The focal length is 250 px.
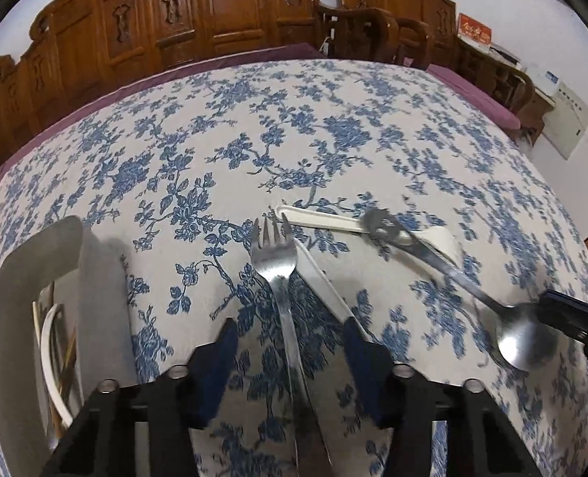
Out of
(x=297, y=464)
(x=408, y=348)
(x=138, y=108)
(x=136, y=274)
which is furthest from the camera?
(x=138, y=108)

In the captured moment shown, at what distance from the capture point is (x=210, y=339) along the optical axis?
131 millimetres

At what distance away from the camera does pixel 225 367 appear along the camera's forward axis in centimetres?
8.8

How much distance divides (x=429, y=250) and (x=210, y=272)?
14.0 centimetres

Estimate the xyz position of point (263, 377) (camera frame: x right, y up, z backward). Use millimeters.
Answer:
(-16, -74, -120)

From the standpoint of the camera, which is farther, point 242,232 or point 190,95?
point 190,95

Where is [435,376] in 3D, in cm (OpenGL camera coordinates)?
(8.7, -8.2, -11.8)

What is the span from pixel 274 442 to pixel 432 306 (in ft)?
0.418

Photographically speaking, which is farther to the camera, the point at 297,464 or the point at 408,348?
the point at 408,348

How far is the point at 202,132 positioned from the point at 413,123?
0.257m

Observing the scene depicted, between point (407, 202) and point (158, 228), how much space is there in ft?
0.656

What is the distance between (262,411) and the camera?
0.109m

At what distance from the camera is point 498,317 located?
13.7cm

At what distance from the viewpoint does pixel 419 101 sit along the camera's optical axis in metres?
0.326

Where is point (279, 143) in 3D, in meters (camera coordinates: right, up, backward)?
(-0.013, 0.092, -0.231)

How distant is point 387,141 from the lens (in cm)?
24.3

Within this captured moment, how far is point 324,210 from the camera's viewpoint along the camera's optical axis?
18.5 centimetres

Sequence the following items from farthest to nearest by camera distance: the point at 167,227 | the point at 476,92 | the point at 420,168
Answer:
the point at 476,92
the point at 420,168
the point at 167,227

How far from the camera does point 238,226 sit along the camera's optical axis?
174 millimetres

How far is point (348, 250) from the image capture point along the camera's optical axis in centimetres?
16.6

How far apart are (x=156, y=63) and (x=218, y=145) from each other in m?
0.941

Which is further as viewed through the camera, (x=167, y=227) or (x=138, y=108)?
(x=138, y=108)

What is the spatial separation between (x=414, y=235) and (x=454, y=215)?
7.9 centimetres
